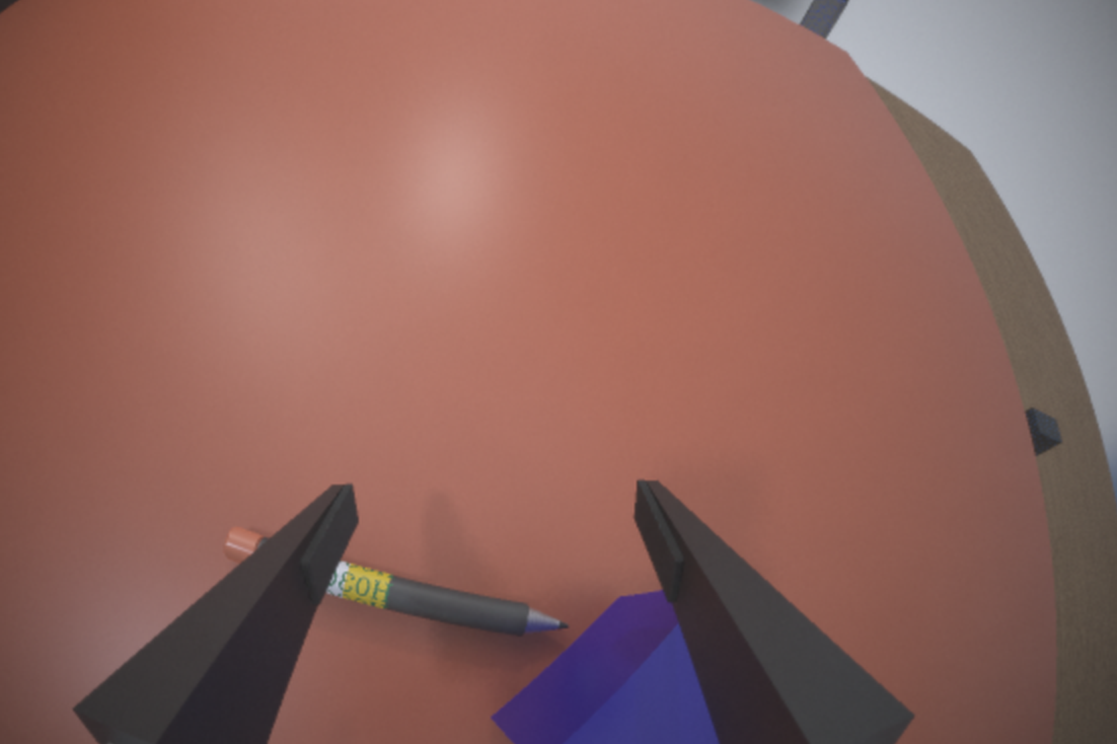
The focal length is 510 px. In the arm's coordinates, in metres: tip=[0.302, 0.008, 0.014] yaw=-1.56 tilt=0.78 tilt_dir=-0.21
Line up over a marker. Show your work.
Marker: pixel (416, 594)
Spot straight below the gripper: (468, 535)
Error right in the image: about -0.017 m
Error up in the image: about -0.022 m
Image right, in the arm's axes = (cos(yaw), sin(yaw)) = (cos(-1.56), sin(-1.56)) = (0.011, -1.000)
Image up, in the arm's axes = (-sin(yaw), cos(yaw)) = (1.000, 0.011)
Move = error right * image right + error up * image up = -0.017 * (0.011, -1.000) + (-0.022) * (1.000, 0.011) = (-0.022, 0.017) m
Target = tip + move = (0.302, 0.008) + (-0.022, 0.017) = (0.280, 0.025) m
Distance to move = sqrt((-0.022)^2 + 0.017^2) = 0.028 m
Lined up before moving (within 0.02 m)? 0.028 >= 0.02, so no
